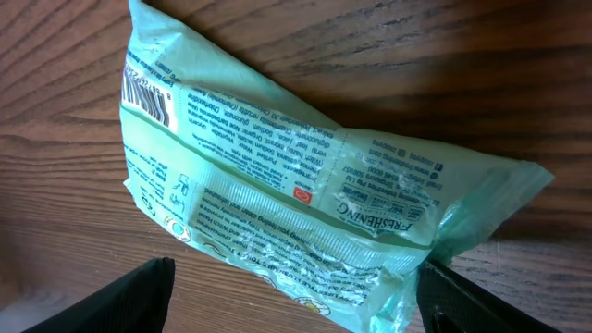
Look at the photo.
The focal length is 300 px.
**How far is the packet seen at (296, 203) from where the picture was taken?**
86 mm

**Find the depth of the point at (491, 115).**
78 mm

**Where along the depth axis is the point at (103, 183), counting from the camera?**
166 mm

**Along the viewing direction, how far away is the point at (474, 223)?**
79 mm

**What depth does the camera see the point at (525, 79) at?**
72 mm

**How far off is the point at (477, 92) from whoever took this picture?**
77 mm

**Please report the distance between the lens and the point at (494, 59).**
72 mm

